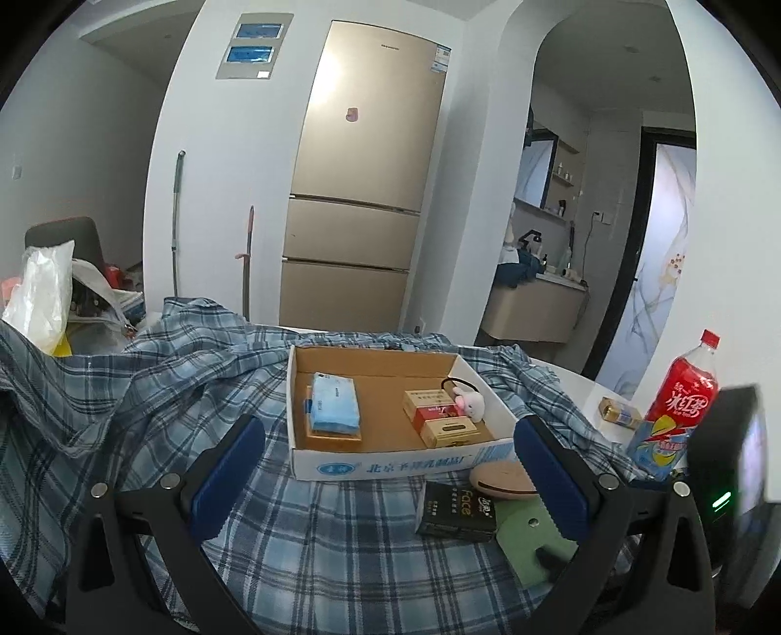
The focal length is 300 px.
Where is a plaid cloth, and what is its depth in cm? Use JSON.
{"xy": [310, 556], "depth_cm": 16.2}
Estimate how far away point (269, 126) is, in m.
1.221
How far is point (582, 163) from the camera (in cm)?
171.7
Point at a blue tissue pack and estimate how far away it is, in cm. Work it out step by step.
Position in the image: (335, 402)
Edge pixels: (311, 402), (358, 405)
Apparent span = √((358 - 311)² + (405 - 402)²) = 47 px
Actual span ≈ 4.3 cm
Distance = focal length · actual span / apparent span = 300 · 4.3 / 47 = 27.4 cm
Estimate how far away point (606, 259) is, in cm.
166.7
